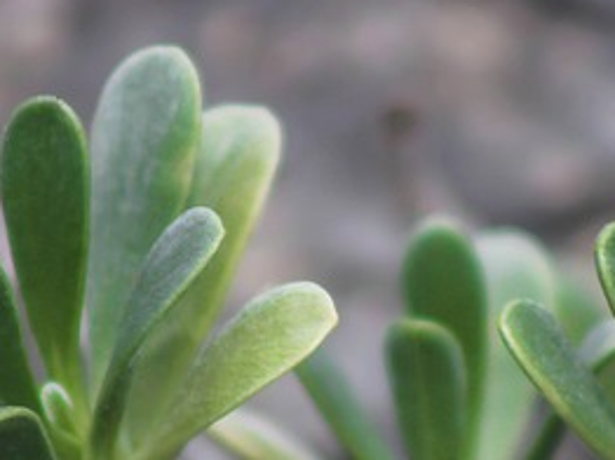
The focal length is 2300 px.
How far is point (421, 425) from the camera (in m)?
0.286
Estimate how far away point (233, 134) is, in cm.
27.9
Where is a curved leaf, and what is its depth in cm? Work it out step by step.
Pixel: (48, 226)
Endpoints: (38, 99), (66, 386)
Span in pixels = √((66 − 38)² + (386 − 99)²) = 288 px
Physical span ≈ 3.3 cm
Depth = focal length × physical span / span in pixels = 2300 × 3.3 / 288 = 26.4 cm
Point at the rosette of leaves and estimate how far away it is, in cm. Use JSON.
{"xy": [71, 301], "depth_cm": 27.2}
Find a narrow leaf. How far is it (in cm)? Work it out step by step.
Pixel: (137, 177)
Endpoints: (97, 381), (165, 48)
Span in pixels = √((165 − 97)² + (381 − 48)²) = 340 px
Physical span ≈ 4.0 cm
Depth = focal length × physical span / span in pixels = 2300 × 4.0 / 340 = 27.1 cm
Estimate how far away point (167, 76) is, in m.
0.271
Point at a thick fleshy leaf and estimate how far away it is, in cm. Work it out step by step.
Pixel: (238, 210)
Endpoints: (146, 435), (257, 106)
Span in pixels = √((257 − 146)² + (435 − 106)²) = 347 px
Physical span ≈ 4.2 cm
Depth = focal length × physical span / span in pixels = 2300 × 4.2 / 347 = 27.8 cm
